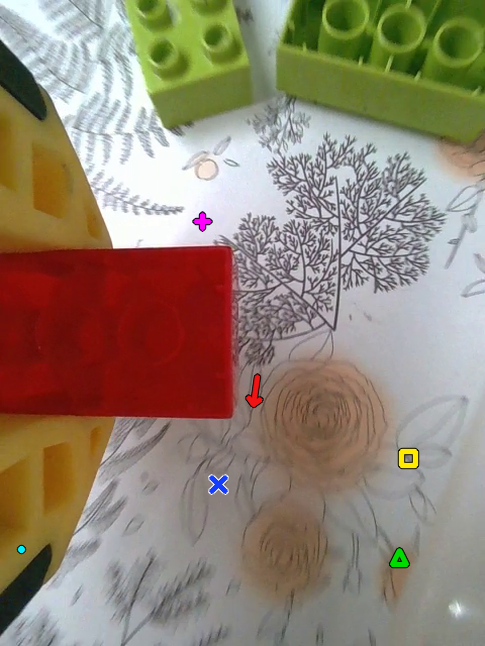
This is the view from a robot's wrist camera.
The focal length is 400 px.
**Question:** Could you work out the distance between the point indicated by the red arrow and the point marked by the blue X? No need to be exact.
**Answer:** approximately 3 centimeters

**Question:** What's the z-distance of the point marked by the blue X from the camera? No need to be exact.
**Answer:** approximately 13 centimeters

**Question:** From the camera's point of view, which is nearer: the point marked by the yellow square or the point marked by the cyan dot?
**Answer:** the point marked by the cyan dot

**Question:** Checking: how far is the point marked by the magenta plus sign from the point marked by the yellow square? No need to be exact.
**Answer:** approximately 10 centimeters

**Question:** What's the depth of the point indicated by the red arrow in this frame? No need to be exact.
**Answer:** approximately 13 centimeters

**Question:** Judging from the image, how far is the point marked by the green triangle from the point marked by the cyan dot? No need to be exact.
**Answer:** approximately 11 centimeters

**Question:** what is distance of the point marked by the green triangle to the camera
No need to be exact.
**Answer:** approximately 12 centimeters

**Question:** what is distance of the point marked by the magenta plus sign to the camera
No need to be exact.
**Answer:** approximately 13 centimeters

